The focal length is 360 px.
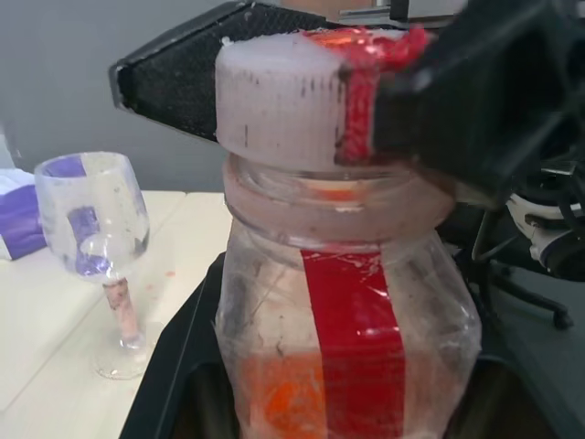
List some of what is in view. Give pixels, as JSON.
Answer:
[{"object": "wine glass", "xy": [94, 234]}, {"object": "red label band", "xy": [353, 338]}]

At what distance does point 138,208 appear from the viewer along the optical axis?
0.885 ft

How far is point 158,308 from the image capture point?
1.217 feet

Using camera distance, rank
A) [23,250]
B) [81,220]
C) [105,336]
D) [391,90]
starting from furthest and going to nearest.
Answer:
[23,250]
[105,336]
[81,220]
[391,90]

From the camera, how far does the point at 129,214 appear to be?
0.26m

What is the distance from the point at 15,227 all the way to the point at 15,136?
1.260 ft

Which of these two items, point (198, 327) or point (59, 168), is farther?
point (59, 168)

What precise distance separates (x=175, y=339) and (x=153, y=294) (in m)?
0.36

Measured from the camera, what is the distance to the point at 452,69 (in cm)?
5.5

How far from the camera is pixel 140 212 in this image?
27.2 centimetres

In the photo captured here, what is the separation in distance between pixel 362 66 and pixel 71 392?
33.6cm

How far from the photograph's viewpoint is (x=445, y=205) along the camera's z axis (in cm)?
6.8

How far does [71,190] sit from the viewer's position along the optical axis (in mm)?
228

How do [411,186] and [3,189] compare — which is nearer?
[411,186]

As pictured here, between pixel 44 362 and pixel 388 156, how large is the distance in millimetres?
366

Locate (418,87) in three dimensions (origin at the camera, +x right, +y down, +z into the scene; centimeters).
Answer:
(2.0, -2.2, 5.9)

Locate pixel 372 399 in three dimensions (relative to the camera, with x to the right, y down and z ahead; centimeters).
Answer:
(1.3, 2.9, 5.8)

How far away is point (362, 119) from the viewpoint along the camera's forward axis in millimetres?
64
